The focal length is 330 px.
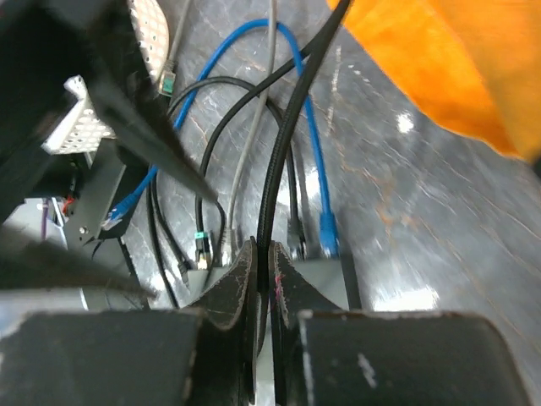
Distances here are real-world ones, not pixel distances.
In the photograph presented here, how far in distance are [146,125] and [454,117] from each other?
0.185m

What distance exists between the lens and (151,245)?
15.22 inches

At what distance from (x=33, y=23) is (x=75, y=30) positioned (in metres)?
0.011

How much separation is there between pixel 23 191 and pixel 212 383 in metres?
0.155

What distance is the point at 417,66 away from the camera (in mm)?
216

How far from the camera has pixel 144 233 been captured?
1.291 feet

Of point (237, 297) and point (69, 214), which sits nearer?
point (237, 297)

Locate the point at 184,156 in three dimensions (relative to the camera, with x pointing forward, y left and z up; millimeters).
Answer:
(159, 40, 23)

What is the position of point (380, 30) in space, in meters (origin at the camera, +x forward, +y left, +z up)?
(0.224, -0.076, 0.118)

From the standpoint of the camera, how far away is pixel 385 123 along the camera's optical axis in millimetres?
236

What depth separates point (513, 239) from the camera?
0.199 meters

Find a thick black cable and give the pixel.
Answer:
(279, 152)

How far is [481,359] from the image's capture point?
0.102 feet

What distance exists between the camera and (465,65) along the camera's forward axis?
0.200 m

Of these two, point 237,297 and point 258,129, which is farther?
point 258,129

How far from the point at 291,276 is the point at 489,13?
0.132m

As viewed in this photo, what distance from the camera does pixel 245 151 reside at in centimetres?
30.1

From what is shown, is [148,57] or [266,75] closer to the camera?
[266,75]
